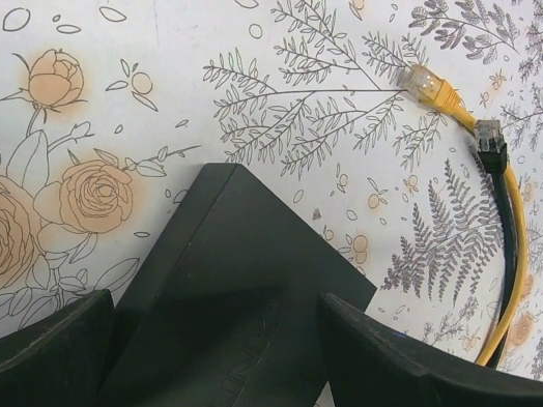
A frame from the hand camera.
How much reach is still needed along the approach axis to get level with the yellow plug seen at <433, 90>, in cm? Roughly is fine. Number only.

13

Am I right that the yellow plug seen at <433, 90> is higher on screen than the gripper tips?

yes

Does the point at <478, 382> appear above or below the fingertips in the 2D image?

below

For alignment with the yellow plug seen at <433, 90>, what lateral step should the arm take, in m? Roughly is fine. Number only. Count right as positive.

0.12

